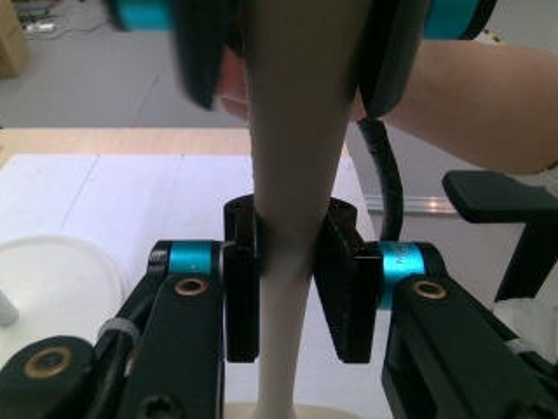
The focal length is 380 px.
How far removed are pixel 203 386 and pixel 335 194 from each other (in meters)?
0.463

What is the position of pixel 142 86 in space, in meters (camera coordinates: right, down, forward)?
(-0.736, -0.662, 1.968)

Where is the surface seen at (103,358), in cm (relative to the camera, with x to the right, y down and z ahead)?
(-2.8, 2.4, 5.8)

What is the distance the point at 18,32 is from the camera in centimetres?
207.5

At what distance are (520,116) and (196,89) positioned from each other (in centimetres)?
26.9

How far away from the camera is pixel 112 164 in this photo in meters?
0.519

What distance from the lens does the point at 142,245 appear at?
0.416m

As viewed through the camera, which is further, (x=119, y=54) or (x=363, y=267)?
(x=119, y=54)

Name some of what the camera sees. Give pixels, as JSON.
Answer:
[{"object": "spoon", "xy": [285, 254]}]

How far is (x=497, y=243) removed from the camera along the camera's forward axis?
1324 millimetres

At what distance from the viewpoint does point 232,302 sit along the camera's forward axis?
77mm

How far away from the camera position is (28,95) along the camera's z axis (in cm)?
184.8

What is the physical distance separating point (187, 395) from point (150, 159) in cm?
52.4

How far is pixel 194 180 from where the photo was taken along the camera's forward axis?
1.656 feet

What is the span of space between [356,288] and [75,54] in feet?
8.887

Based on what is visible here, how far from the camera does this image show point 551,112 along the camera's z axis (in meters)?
0.271

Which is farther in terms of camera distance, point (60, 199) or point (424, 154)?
point (424, 154)
